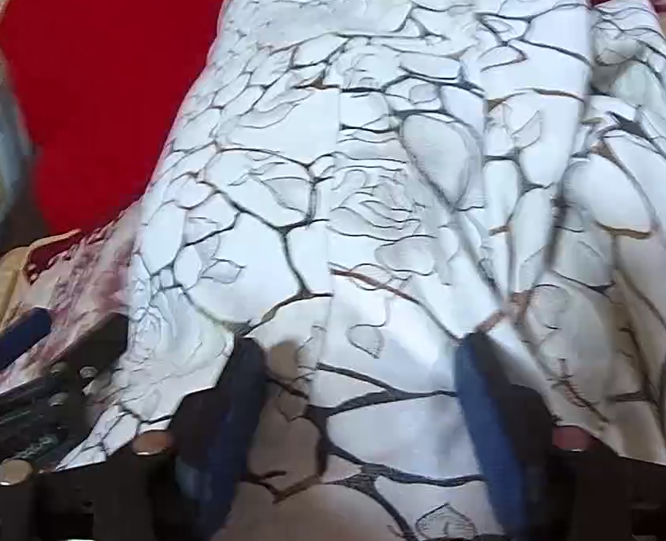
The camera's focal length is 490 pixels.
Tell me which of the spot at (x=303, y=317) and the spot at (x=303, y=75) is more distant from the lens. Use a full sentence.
Depth comparison of the spot at (x=303, y=317) and the spot at (x=303, y=75): the farther is the spot at (x=303, y=75).
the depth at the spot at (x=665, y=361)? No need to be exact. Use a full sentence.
The camera sees the spot at (x=665, y=361) at a depth of 10 cm.
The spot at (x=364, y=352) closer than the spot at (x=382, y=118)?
Yes.
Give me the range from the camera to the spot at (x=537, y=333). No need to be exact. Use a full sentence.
The camera depth at the spot at (x=537, y=333) is 11 cm.
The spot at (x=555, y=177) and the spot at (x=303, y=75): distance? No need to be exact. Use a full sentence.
The actual distance between the spot at (x=555, y=177) and the spot at (x=303, y=75) is close to 11 cm.
